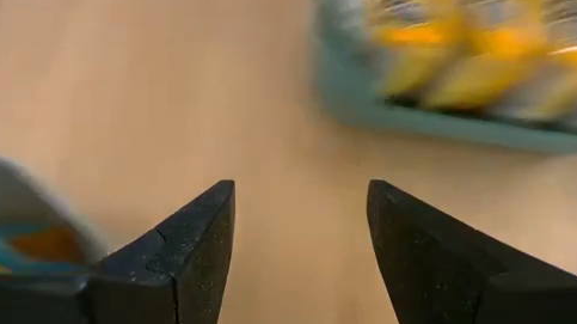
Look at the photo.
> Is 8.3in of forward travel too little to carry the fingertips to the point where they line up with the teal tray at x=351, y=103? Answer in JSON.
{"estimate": false}
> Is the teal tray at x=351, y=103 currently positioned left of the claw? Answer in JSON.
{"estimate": false}
